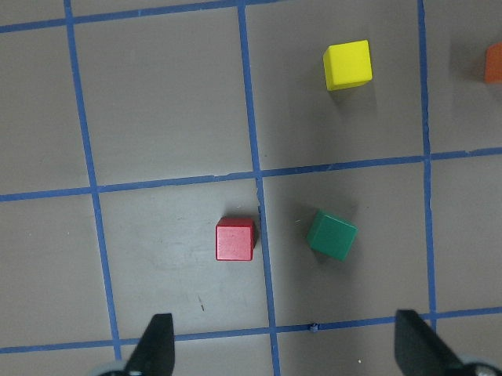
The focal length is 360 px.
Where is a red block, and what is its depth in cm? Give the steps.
Location: (234, 231)
Edges: (234, 218), (234, 260)
Apparent span = 260 - 218 = 42 px
True span ≈ 6.1 cm
Distance = focal length × true span / apparent span = 360 × 6.1 / 42 = 52.3 cm
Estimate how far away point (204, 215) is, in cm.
53.4
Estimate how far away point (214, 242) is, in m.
0.539
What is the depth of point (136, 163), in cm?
52.6
